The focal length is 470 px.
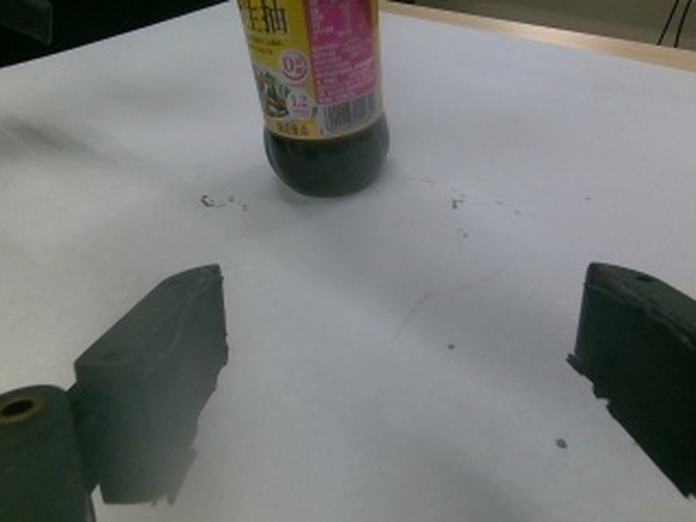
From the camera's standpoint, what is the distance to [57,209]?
261 millimetres

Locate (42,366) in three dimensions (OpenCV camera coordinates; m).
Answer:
(-0.116, 0.040, 0.180)

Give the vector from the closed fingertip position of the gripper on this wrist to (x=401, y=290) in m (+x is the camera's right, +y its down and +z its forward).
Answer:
(0.011, 0.003, 0.079)

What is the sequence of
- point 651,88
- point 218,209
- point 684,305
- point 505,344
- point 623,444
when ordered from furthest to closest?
point 651,88 → point 218,209 → point 505,344 → point 623,444 → point 684,305

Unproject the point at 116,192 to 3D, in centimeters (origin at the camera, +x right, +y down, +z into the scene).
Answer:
(-13.1, -3.9, 26.9)

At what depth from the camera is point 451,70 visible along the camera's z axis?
35.3cm

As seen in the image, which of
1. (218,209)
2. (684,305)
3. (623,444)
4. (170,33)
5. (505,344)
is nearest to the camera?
(684,305)

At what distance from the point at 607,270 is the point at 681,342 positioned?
0.02m

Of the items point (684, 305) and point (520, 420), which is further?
point (520, 420)

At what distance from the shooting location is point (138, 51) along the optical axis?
46.6 centimetres

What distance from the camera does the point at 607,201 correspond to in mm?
221

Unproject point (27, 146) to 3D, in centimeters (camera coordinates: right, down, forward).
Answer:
(-22.0, -7.8, 32.6)

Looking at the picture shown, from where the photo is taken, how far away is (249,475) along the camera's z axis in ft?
0.46

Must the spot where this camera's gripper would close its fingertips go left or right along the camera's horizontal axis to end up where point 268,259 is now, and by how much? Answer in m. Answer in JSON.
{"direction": "left", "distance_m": 0.047}

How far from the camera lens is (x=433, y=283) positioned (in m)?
0.19

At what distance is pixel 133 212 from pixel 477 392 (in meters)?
0.20

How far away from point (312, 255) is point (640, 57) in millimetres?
358

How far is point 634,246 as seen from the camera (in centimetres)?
19.7

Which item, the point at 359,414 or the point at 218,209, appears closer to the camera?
the point at 359,414

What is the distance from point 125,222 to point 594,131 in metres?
0.27

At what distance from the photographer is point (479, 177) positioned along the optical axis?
24.6 centimetres

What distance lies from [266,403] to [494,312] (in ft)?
0.29

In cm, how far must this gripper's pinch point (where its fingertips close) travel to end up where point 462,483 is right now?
6.2

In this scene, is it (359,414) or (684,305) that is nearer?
(684,305)

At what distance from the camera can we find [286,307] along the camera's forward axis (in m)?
0.19

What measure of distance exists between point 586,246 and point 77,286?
0.22 metres

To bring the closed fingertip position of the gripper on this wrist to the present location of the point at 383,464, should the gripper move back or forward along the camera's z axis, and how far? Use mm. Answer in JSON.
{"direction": "forward", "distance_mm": 27}
